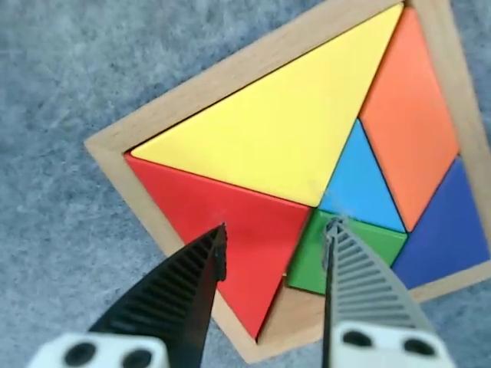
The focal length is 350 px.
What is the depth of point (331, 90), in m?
0.109
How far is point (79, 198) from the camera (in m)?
0.136
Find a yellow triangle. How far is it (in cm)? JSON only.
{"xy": [285, 130], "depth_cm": 11.4}
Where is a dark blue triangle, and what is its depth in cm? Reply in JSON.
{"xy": [448, 230], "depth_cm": 12.8}
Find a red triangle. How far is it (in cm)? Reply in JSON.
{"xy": [229, 218], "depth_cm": 12.7}
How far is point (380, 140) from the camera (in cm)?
11.5
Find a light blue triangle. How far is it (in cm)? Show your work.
Location: (357, 188)
Opposite edges: (321, 201), (381, 175)
Size in the image = sqrt((381 - 321)^2 + (201 - 175)^2) = 65 px
Real size: about 2.2 cm
Distance from the camera = focal length * real size / size in the image = 350 * 2.2 / 65 = 11.8 cm
